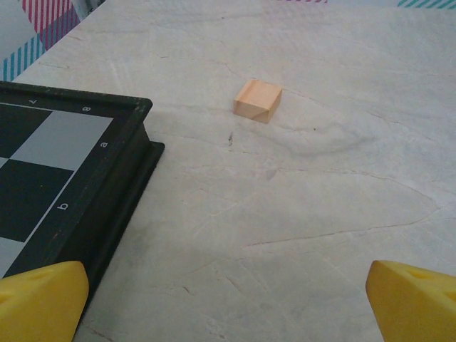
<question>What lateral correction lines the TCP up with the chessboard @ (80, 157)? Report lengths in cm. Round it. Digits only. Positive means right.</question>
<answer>-8</answer>
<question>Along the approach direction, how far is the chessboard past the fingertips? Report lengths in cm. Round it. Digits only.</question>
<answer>7</answer>
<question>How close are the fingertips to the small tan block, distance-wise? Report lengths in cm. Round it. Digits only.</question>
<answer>15</answer>
